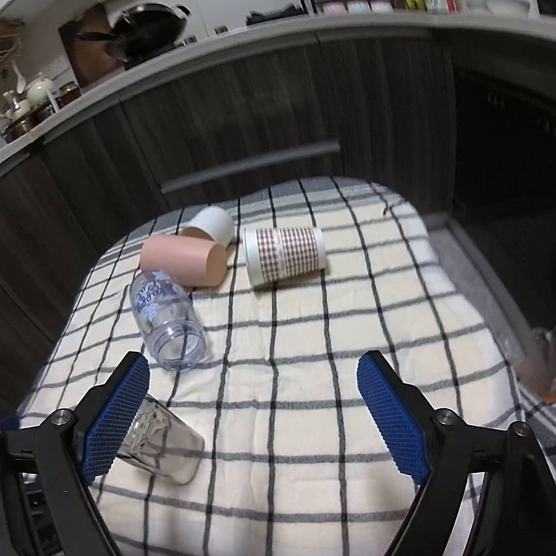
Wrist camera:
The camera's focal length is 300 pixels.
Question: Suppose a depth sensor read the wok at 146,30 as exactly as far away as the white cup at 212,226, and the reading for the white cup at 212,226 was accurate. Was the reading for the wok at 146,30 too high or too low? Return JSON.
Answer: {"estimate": "too low"}

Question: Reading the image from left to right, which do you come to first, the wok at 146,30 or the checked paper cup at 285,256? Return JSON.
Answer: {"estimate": "the wok"}

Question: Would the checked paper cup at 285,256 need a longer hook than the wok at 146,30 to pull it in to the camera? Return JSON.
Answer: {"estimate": "no"}

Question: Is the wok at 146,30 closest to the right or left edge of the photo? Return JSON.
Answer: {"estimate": "left"}

